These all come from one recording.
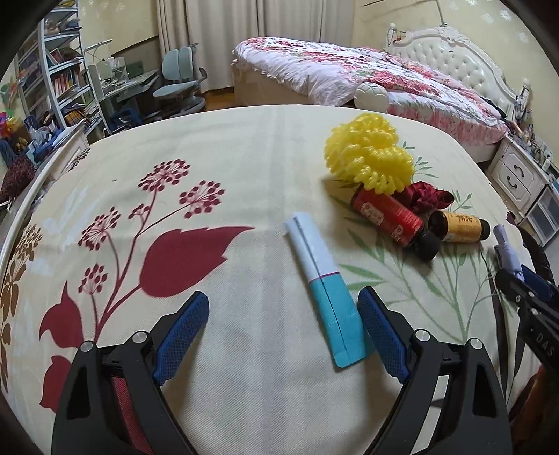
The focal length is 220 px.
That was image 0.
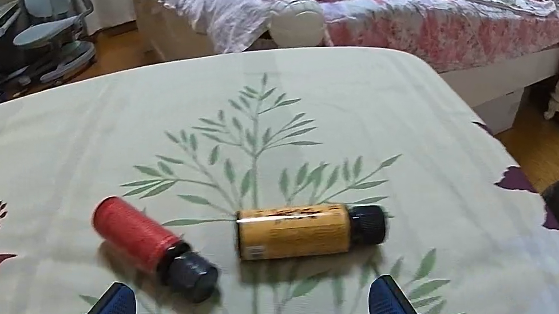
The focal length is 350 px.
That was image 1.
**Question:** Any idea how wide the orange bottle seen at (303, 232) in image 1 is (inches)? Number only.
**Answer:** 0.9

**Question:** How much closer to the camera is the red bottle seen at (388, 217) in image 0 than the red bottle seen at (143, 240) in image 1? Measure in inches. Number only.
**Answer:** 1.0

